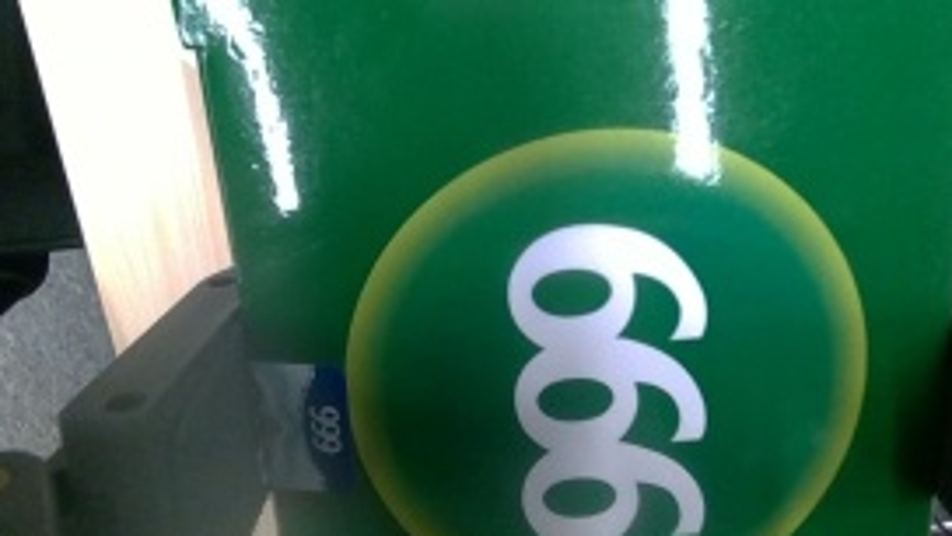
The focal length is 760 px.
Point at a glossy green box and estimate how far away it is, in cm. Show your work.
Position in the image: (589, 173)
Endpoints: (246, 308), (950, 308)
Size in pixels = 950 - 246 = 704 px
Real size ≈ 7.2 cm
Distance = focal length * real size / size in pixels = 760 * 7.2 / 704 = 7.8 cm
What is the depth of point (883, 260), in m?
0.075
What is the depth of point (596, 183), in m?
0.072
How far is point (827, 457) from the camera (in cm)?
8.0
